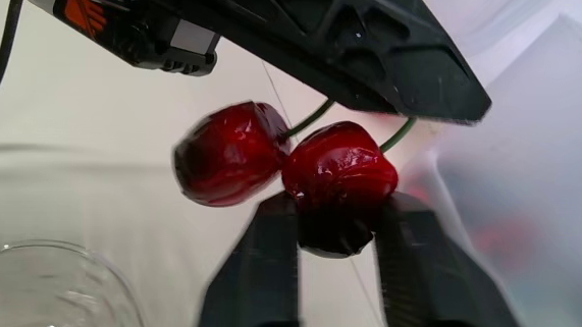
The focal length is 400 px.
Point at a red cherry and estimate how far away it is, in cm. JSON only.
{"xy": [234, 151], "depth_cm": 9.4}
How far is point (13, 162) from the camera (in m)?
0.25
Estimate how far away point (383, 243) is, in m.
0.08
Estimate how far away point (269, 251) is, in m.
0.07
